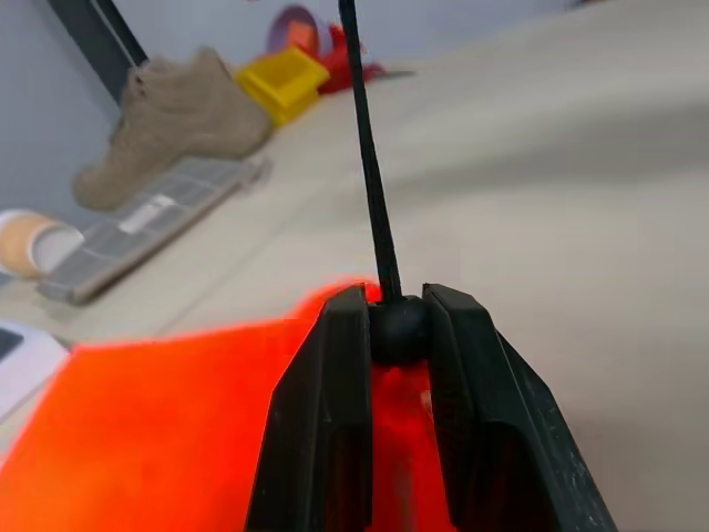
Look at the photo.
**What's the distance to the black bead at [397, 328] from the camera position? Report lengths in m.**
~0.088 m

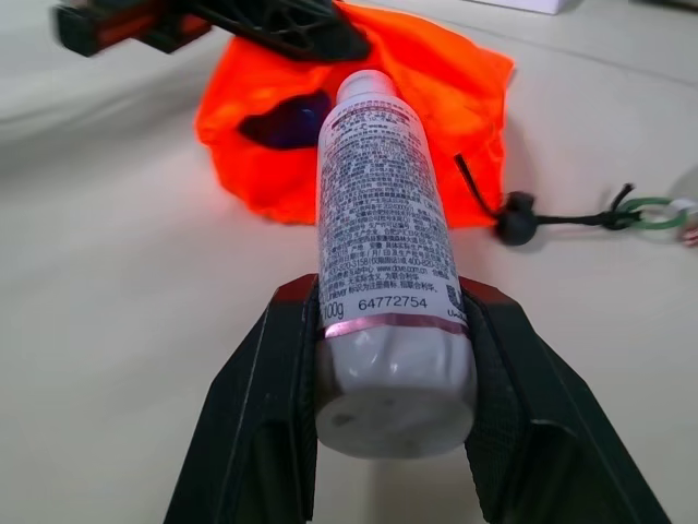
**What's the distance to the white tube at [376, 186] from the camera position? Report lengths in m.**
~0.095 m

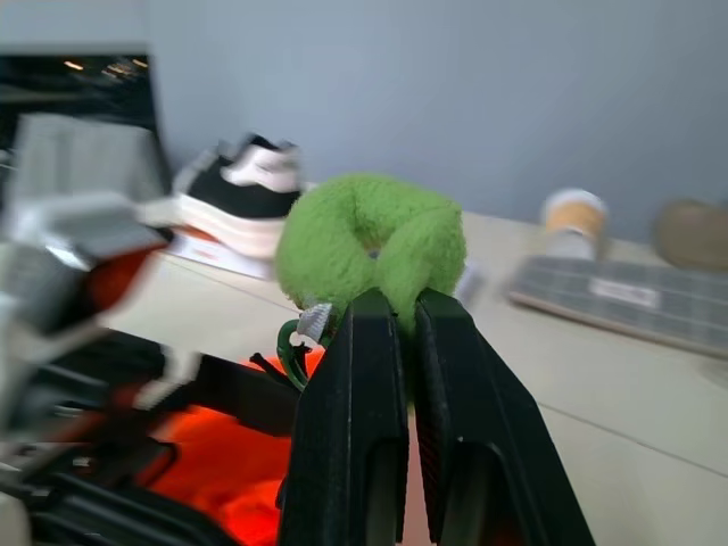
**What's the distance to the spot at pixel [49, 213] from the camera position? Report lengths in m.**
~0.140 m

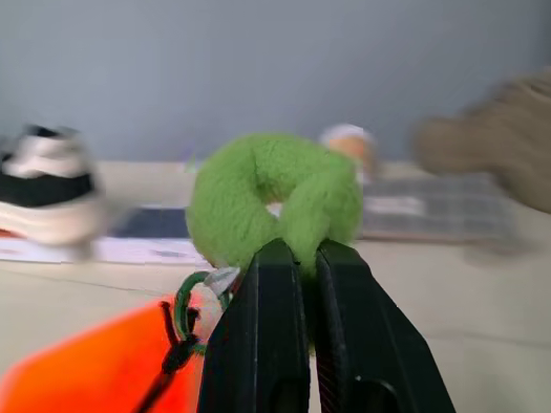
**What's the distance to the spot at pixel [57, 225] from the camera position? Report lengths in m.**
~0.418 m

